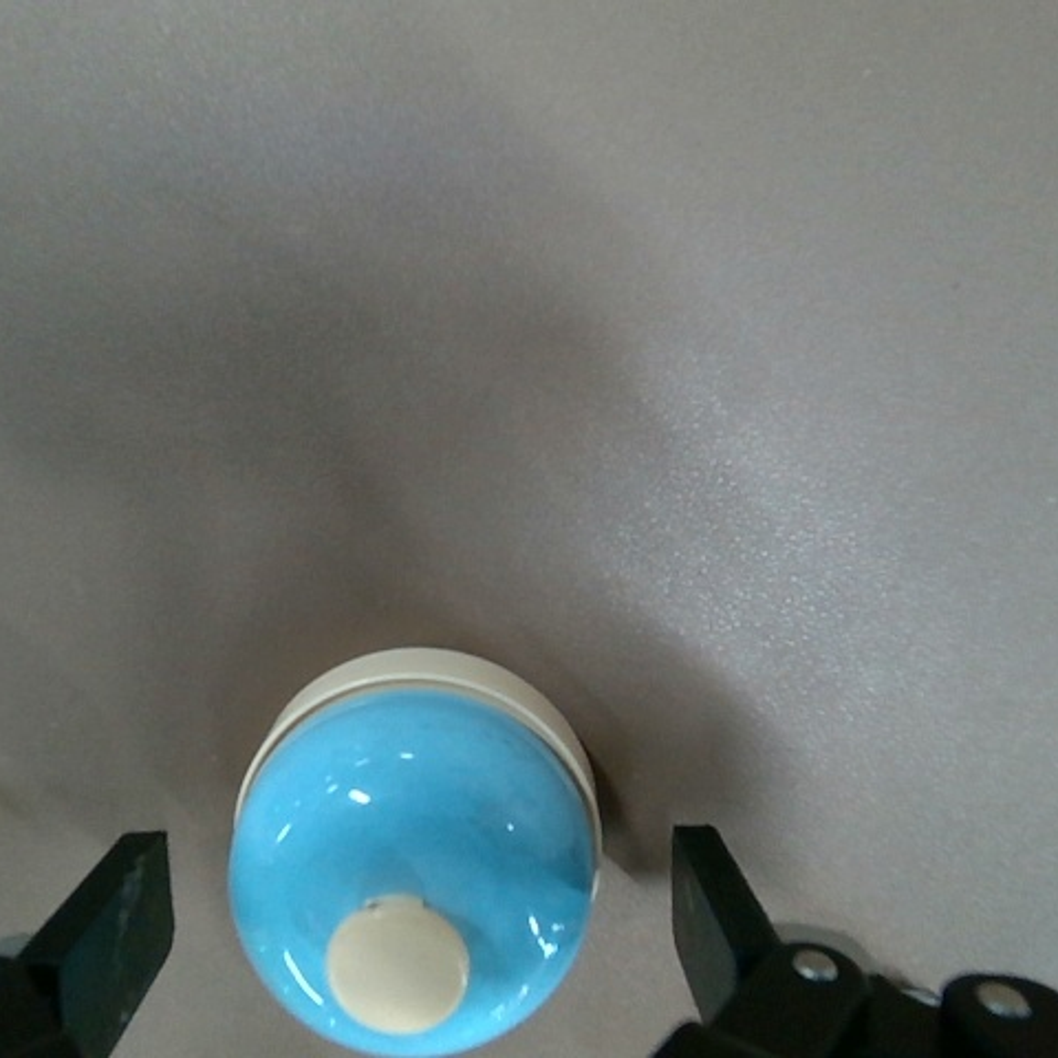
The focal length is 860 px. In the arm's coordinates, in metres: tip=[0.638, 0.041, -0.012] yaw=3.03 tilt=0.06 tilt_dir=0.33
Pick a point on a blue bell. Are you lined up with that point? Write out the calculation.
Blue bell: pixel (417, 893)
Spot straight below the gripper: (420, 842)
Error right in the image ≈ 0.005 m
Error up in the image ≈ 0.017 m (measured parallel to the ground, though from here the point appears below the landing spot)
Image right, in the arm's axes = (cos(yaw), sin(yaw)) = (cos(3.03), sin(3.03)) = (-0.994, 0.111)
Image up, in the arm's axes = (-sin(yaw), cos(yaw)) = (-0.111, -0.994)
Move = error right × image right + error up × image up = 0.005 × (-0.994, 0.111) + 0.017 × (-0.111, -0.994) = (-0.007, -0.016) m
New position = tip + move = (0.638, 0.041) + (-0.007, -0.016) = (0.631, 0.025) m
Length of the move = √((-0.007)² + (-0.016)²) = 0.017 m
Lined up (within 0.02 m)? 0.017 < 0.02, so yes
